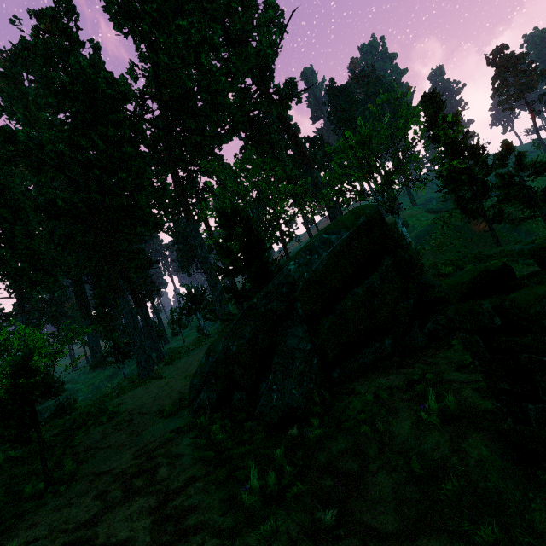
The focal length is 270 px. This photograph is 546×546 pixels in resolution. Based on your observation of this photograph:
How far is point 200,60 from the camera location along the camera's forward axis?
2294cm

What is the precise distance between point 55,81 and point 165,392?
25.7m

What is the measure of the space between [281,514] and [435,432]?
2503 millimetres

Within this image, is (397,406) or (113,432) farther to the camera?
(113,432)

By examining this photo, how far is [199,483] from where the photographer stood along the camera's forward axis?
200 inches

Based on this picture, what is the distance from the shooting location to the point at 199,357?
18969 millimetres

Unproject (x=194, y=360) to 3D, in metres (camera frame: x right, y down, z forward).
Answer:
(-5.32, 5.90, 18.41)

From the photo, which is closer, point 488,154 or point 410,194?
point 488,154

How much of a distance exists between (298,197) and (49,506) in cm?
3748

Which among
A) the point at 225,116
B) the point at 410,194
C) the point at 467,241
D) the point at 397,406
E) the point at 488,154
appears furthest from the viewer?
the point at 410,194

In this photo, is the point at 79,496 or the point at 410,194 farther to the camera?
the point at 410,194

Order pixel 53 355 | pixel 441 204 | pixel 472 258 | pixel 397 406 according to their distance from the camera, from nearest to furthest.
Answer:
pixel 397 406, pixel 472 258, pixel 53 355, pixel 441 204

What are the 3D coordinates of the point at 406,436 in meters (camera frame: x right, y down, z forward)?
(2.16, 2.65, 4.43)

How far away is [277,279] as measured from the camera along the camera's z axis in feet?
25.2

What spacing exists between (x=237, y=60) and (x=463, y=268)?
30.6 meters

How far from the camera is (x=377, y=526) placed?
11.6 ft

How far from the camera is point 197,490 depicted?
192 inches

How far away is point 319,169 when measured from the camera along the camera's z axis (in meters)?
53.8

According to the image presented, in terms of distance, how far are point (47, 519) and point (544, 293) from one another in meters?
8.64

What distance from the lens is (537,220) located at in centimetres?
2761

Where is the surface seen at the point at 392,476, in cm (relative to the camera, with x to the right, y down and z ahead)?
(180, 307, 412)

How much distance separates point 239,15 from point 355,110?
1303 inches

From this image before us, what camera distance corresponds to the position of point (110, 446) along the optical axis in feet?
29.3
